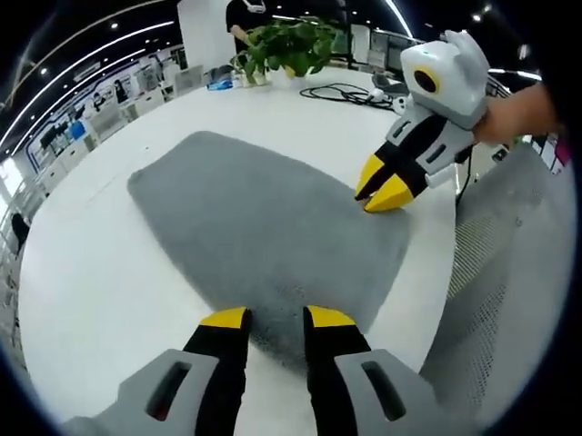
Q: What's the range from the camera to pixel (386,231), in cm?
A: 18.1
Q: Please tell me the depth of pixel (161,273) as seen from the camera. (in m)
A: 0.161
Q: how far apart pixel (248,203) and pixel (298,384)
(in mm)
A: 182
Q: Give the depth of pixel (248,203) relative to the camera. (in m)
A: 0.211
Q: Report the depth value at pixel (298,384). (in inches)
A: 4.1
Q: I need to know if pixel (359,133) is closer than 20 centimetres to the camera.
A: no
